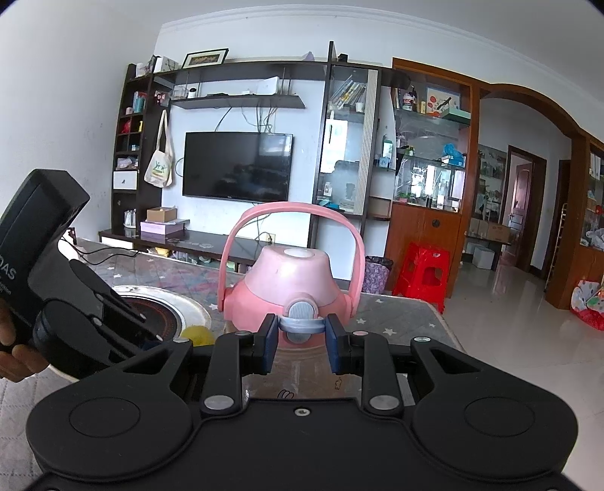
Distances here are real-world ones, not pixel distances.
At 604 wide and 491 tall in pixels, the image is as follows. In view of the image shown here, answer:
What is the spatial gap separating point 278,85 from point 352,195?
1104 millimetres

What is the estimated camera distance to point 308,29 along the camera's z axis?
6.879ft

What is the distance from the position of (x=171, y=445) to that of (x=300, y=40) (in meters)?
2.92

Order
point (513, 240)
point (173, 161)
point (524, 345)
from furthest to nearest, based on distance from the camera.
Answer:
point (513, 240) → point (173, 161) → point (524, 345)

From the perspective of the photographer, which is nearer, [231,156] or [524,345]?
[524,345]

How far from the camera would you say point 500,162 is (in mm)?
3631

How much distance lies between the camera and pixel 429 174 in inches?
96.88

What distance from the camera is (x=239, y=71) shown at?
2.09 m

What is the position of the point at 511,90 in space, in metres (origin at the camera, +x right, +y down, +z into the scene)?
(2.096, -1.602, 1.893)

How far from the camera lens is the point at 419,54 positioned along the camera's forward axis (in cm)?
203.5

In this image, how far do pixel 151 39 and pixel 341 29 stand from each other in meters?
2.08

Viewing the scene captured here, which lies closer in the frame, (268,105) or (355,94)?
(355,94)

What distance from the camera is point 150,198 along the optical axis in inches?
99.91

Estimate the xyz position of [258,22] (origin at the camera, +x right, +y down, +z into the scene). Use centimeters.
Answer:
(-44.1, -229.3, 212.0)

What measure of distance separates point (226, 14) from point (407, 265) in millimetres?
3120

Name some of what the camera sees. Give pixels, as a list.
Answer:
- lid latch (302,321)

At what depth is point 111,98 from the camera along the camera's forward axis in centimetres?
201.2

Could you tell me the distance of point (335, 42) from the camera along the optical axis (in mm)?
2108
